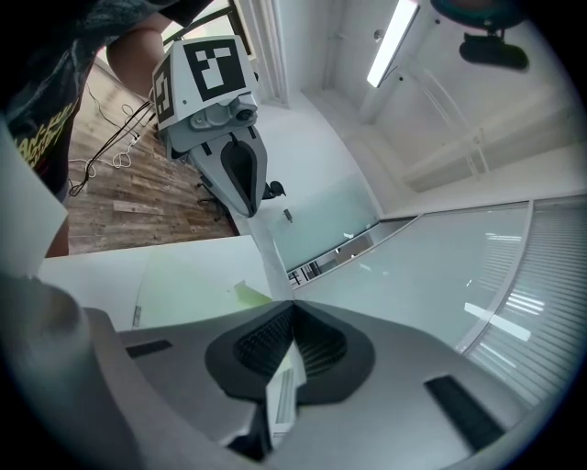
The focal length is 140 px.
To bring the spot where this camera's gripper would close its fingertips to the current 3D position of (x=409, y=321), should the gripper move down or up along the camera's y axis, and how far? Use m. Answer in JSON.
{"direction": "down", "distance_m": 0.255}

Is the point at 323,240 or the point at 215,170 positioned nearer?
the point at 215,170

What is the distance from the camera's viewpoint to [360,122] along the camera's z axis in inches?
78.66

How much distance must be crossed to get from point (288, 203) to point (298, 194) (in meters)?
0.202

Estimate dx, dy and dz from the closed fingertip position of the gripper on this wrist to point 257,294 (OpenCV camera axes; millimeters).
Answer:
(-124, 168, 350)

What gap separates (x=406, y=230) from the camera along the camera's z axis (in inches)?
40.67

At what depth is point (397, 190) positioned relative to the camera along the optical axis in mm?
1984

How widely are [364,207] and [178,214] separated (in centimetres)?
238.0

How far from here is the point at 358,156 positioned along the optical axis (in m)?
2.012

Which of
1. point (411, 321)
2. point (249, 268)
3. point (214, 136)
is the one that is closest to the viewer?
point (214, 136)

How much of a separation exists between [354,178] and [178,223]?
234.6 centimetres

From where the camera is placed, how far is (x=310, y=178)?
6.544 ft

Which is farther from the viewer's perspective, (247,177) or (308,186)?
(308,186)

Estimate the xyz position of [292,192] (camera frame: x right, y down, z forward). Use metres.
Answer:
(-0.032, -0.587, 2.011)

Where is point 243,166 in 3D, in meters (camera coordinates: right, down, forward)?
(-0.069, -0.088, 0.171)

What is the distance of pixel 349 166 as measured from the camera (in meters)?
1.971

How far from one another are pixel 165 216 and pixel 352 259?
69.14 inches

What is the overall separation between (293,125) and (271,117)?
1.568 ft

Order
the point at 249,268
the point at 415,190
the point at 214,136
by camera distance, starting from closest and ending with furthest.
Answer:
the point at 214,136
the point at 249,268
the point at 415,190

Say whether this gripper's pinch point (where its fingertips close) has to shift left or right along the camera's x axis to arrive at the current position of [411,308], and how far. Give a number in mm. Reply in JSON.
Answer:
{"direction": "right", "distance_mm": 443}

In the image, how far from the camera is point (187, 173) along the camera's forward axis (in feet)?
5.162

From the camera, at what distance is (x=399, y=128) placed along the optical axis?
1.591m

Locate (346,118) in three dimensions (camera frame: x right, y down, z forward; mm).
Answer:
(943, -2050, 2014)

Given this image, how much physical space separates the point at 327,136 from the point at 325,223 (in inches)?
57.97

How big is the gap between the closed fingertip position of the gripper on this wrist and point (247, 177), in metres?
0.157

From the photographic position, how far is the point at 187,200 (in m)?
1.385

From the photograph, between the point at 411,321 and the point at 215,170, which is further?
the point at 411,321
